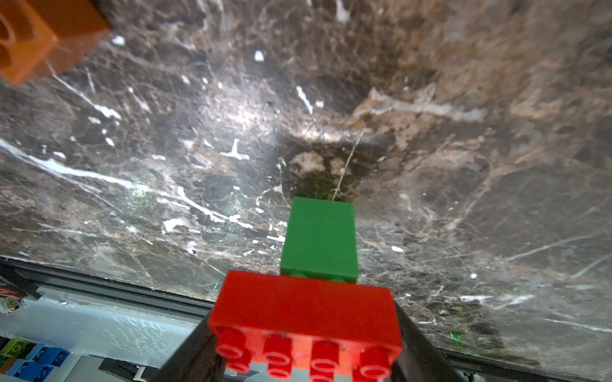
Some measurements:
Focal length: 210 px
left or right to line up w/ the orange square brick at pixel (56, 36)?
Left, as far as I can tell.
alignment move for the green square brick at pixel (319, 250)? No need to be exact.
Approximately 0 in right and 1 in up.
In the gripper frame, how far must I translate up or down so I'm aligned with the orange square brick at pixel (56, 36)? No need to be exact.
It's 4 in up.
